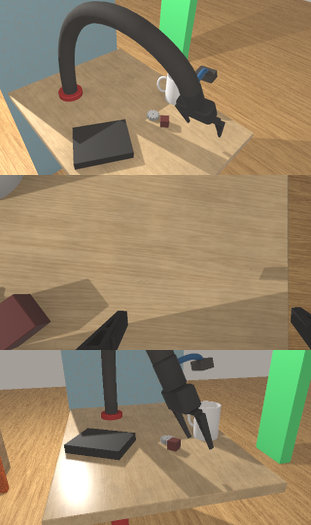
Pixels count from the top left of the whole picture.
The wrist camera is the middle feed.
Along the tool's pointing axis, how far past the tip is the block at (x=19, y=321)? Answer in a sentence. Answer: The fingertips would draw even with the block at (x=19, y=321) after a forward move of 27 millimetres.
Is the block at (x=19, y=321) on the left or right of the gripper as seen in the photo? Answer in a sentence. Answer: To grasp the block at (x=19, y=321), the jaws have to slide left.
